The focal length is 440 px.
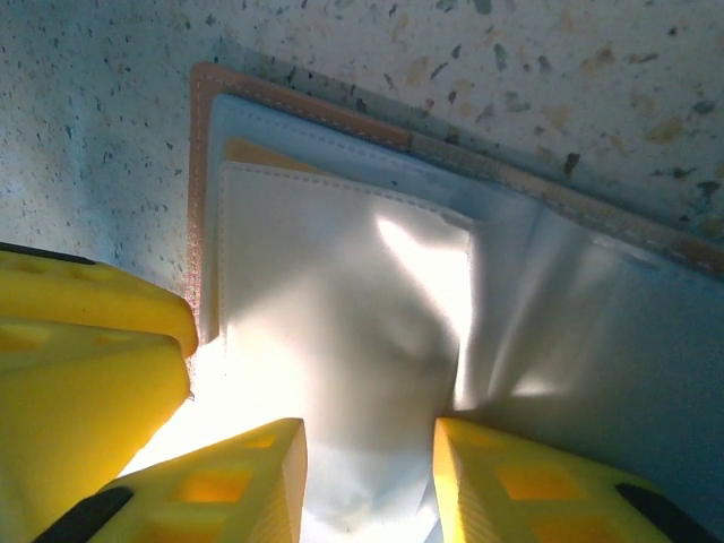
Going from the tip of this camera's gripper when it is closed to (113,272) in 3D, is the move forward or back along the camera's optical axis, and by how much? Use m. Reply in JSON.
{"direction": "forward", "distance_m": 0.029}

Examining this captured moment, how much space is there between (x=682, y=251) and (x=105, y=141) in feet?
0.53

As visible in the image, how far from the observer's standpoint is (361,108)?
0.09 metres

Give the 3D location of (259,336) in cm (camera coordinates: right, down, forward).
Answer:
(-2.7, 1.5, 11.3)

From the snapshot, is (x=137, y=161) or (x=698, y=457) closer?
(x=698, y=457)

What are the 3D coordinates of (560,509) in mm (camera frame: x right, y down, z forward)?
(26, 31, 58)

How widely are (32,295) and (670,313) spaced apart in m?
0.13

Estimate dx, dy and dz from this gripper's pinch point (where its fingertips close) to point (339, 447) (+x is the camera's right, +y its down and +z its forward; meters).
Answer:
(-0.007, 0.007, 0.014)

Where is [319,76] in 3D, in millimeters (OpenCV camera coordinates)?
(-9, -41, 90)

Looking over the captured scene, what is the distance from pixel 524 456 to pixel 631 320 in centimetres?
2.7

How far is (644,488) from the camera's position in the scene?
0.203 ft

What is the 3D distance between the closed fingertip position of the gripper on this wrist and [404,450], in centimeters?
1.0

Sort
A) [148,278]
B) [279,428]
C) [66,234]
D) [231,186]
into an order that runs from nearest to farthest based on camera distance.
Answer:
[279,428] < [231,186] < [148,278] < [66,234]

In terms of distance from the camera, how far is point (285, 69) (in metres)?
0.10

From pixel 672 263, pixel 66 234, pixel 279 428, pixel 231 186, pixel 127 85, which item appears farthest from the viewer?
pixel 66 234

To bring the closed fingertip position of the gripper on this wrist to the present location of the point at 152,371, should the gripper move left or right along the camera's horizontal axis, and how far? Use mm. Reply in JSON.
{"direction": "left", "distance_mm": 43}

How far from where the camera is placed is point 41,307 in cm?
10.1

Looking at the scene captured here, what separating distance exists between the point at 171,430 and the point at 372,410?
11.2cm

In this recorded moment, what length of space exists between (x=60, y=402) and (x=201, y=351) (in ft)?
0.22

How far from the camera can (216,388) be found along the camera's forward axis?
13.7cm

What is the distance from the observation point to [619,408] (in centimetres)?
7.0

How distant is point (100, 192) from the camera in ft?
0.52

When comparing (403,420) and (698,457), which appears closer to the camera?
(698,457)

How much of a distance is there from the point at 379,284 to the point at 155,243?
9.3cm

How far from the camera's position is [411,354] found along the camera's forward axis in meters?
0.09

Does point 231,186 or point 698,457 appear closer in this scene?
point 698,457

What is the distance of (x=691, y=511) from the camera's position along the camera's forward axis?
0.07 metres
